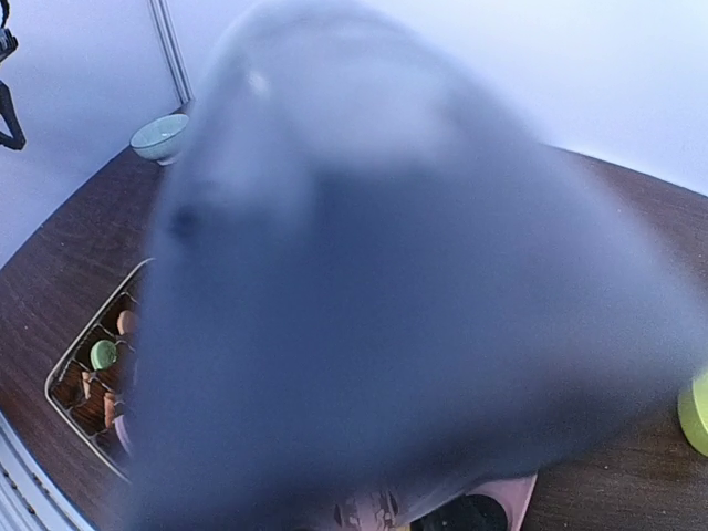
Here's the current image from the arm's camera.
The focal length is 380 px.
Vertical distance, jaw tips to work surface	192mm
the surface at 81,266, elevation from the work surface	0mm
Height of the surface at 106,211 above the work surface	0mm
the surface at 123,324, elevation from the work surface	46mm
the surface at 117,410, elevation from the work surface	50mm
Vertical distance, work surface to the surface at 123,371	41mm
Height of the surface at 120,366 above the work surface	42mm
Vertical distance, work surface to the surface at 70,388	37mm
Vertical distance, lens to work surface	297mm
